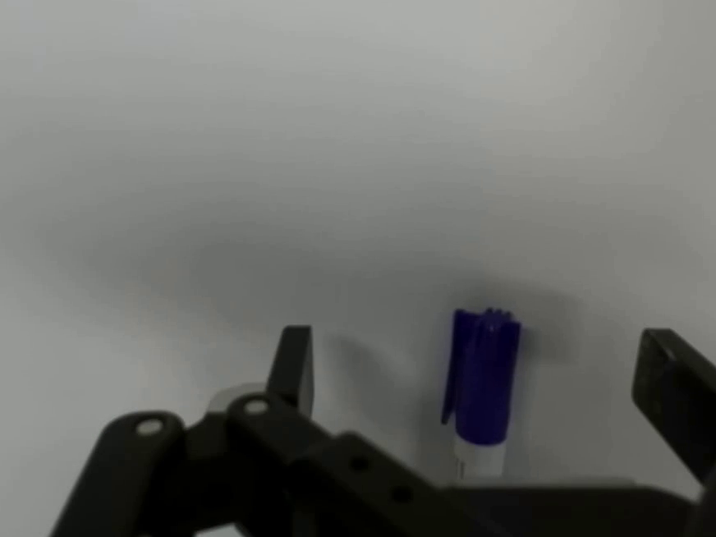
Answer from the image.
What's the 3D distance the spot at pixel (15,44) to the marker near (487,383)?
158 millimetres

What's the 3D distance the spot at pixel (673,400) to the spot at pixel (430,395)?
68 millimetres

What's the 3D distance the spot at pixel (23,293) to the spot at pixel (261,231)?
78 millimetres

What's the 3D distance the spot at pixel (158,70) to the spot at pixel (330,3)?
49 millimetres

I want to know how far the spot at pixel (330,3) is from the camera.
154 millimetres

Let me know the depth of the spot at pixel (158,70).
162 millimetres

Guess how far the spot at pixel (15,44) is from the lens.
163 millimetres

